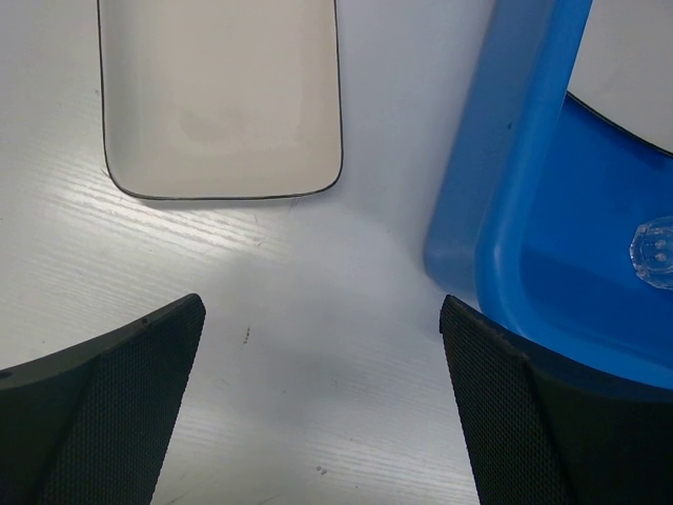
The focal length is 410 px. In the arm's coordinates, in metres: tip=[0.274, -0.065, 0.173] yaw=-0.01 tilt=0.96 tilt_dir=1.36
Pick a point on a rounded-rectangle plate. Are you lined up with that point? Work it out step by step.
Rounded-rectangle plate: pixel (221, 96)
Going straight down, the gripper lands at: (270, 289)
Error right in the picture ~ -0.038 m
Error up in the picture ~ 0.140 m
Picture right, in the arm's axes = (cos(yaw), sin(yaw)) = (cos(-0.01), sin(-0.01)) = (1.000, -0.010)
Picture up, in the arm's axes = (-sin(yaw), cos(yaw)) = (0.010, 1.000)
Move = error right * picture right + error up * picture up = -0.038 * (1.000, -0.010) + 0.140 * (0.010, 1.000) = (-0.037, 0.140) m
Goal = tip + move = (0.274, -0.065) + (-0.037, 0.140) = (0.237, 0.075) m
Length of the move = sqrt((-0.037)**2 + 0.140**2) = 0.145 m
Lined up (within 0.02 m)? 0.145 >= 0.02, so no
